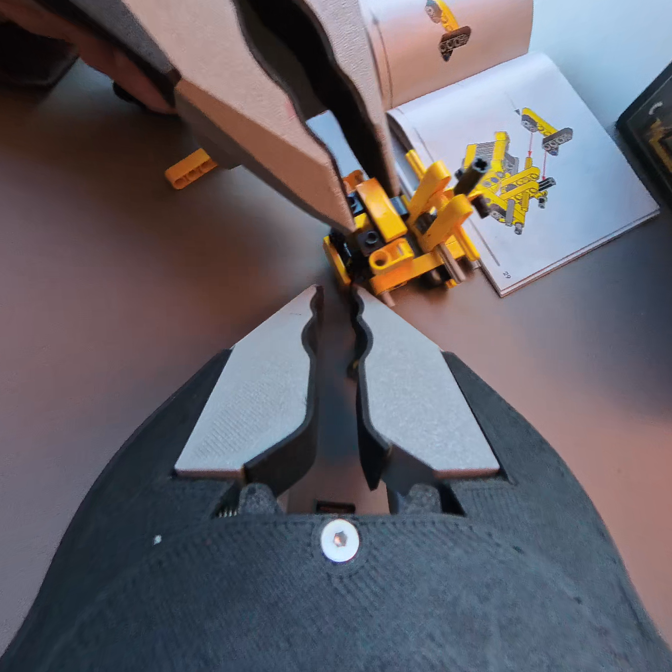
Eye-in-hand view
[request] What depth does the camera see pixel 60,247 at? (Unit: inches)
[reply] 6.1 inches
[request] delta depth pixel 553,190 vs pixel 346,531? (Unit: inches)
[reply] 4.4 inches
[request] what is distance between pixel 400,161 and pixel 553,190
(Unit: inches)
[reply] 3.2 inches
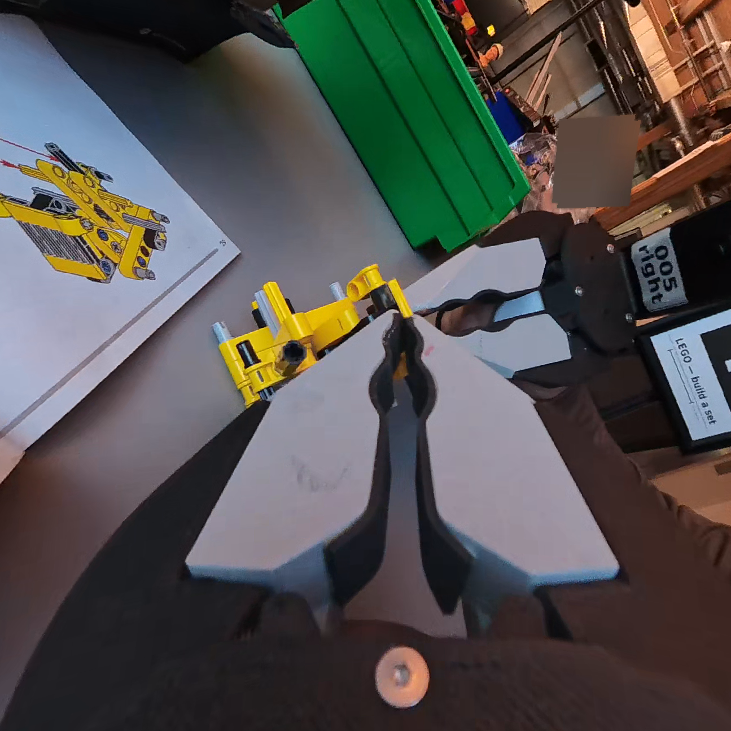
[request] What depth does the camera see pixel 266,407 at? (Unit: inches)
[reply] 3.8 inches
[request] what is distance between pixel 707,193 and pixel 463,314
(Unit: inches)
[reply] 235.0 inches
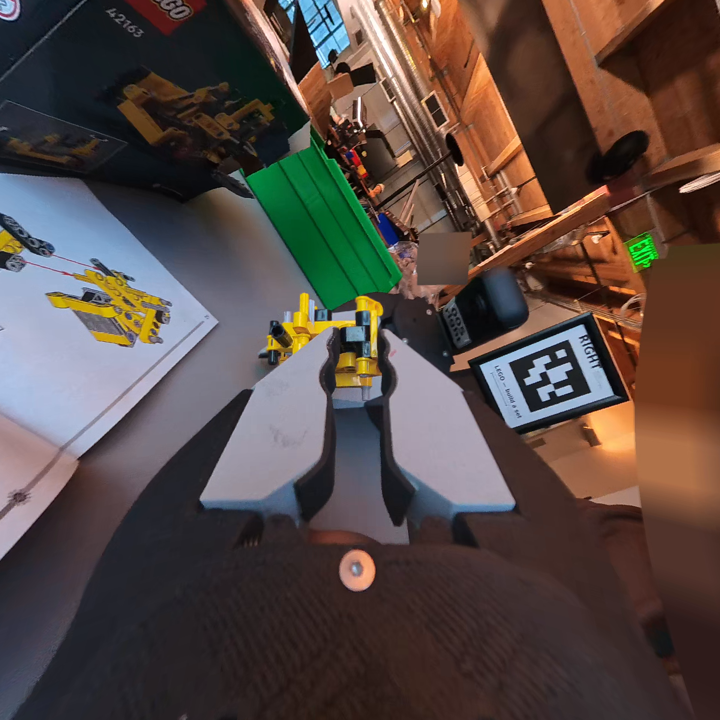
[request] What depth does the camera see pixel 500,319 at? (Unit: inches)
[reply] 7.8 inches
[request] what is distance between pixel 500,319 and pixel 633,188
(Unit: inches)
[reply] 172.7 inches
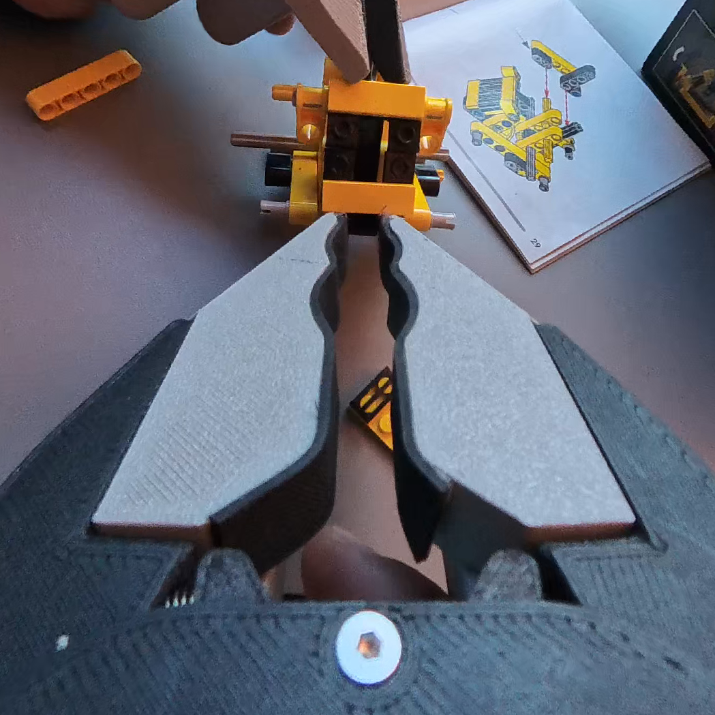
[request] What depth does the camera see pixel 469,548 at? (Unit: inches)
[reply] 2.9 inches
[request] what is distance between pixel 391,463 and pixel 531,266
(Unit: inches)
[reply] 3.3 inches
